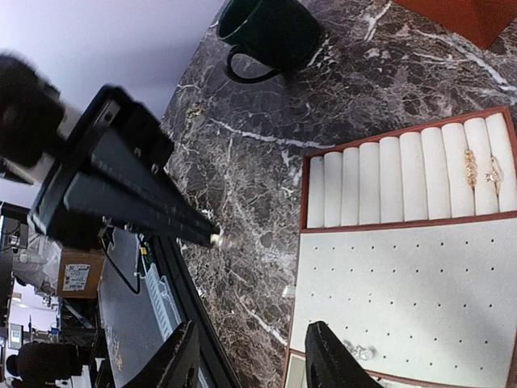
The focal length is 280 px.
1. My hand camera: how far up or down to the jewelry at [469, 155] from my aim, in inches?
2.2 inches up.
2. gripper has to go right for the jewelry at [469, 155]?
Yes.
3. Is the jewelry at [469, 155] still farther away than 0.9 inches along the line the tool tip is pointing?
Yes.
